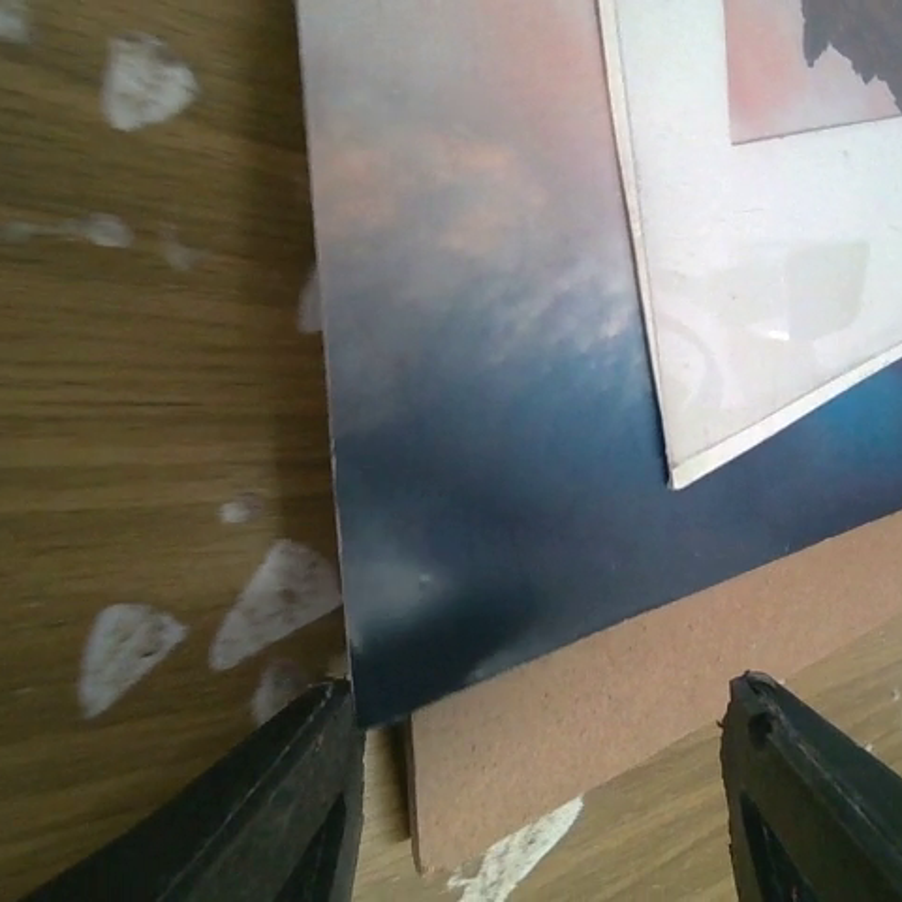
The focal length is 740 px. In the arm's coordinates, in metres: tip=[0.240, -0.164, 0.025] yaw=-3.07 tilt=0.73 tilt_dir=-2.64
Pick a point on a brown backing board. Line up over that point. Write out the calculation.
Brown backing board: at (532, 737)
Spot straight below the gripper: (485, 688)
Offset right in the image ~ 0.010 m
Offset up in the image ~ -0.012 m
Image right, in the arm's axes = (cos(yaw), sin(yaw)) = (cos(-3.07), sin(-3.07)) = (-0.997, -0.072)
Image up, in the arm's axes = (-sin(yaw), cos(yaw)) = (0.072, -0.997)
Move = offset right * image right + offset up * image up = 0.010 * (-0.997, -0.072) + (-0.012) * (0.072, -0.997) = (-0.011, 0.011) m
New position = tip + move = (0.240, -0.164) + (-0.011, 0.011) = (0.229, -0.153) m
Length of the move = sqrt((-0.011)**2 + 0.011**2) = 0.016 m
Lined up before the move (within 0.02 m)? 0.016 < 0.02, so yes
